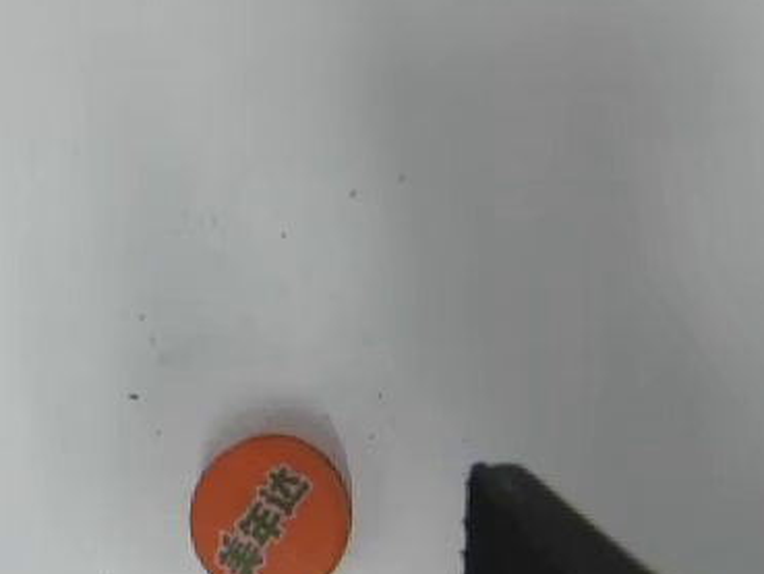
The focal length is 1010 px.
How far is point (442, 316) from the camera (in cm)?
18.3
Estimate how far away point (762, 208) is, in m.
0.173
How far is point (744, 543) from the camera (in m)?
0.173
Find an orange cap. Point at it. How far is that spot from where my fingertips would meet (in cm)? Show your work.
Where the fingertips would meet: pixel (224, 547), depth ≈ 12.1 cm
Orange cap: pixel (274, 500), depth ≈ 17.2 cm
Forward = object depth − fingertip depth = 17.2 − 12.1 = 5.1 cm
Right of the fingertips ≈ 0.8 cm
Down from the fingertips ≈ 0.3 cm
Straight-line distance = √(forward² + right² + down²) = √(5.1² + 0.8² + 0.3²) = 5.2 cm
